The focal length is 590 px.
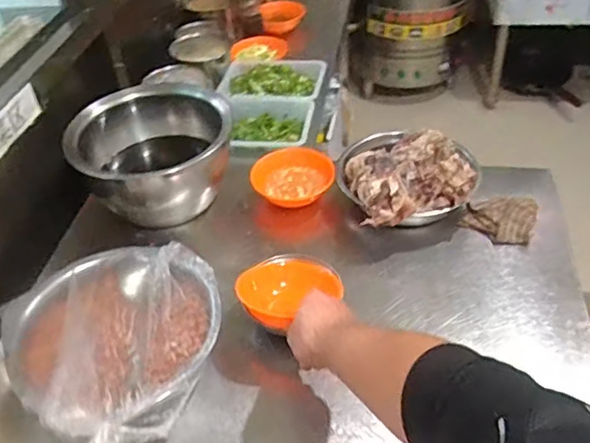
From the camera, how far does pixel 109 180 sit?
3.326ft

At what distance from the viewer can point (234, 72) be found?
1.49 meters

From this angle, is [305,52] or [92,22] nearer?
[92,22]

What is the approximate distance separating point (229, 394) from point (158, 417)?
4.43 inches

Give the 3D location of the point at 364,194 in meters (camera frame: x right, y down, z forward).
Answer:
(0.112, -0.043, 0.960)

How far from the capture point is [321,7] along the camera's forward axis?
6.114 feet

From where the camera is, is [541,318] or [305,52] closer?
[541,318]

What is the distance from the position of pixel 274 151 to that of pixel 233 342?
414mm

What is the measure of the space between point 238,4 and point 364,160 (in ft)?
2.86

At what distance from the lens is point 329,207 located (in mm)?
1097

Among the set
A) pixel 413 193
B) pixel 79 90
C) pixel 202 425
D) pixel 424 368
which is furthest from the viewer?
pixel 79 90

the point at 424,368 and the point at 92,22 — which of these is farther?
the point at 92,22

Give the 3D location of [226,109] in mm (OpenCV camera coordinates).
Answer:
(-125, -205, 1088)

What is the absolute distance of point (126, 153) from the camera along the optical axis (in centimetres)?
112.2

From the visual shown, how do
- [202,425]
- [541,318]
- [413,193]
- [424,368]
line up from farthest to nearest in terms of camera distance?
[413,193] > [541,318] > [202,425] > [424,368]

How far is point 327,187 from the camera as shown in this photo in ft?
3.63

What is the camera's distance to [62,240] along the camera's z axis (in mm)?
1055

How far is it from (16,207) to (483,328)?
0.77 meters

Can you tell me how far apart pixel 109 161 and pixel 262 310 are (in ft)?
1.50

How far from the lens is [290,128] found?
1.33 m

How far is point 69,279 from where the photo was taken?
2.811 feet

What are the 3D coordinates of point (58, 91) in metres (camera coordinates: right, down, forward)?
(-0.427, -0.234, 1.064)

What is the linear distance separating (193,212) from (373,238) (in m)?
0.34
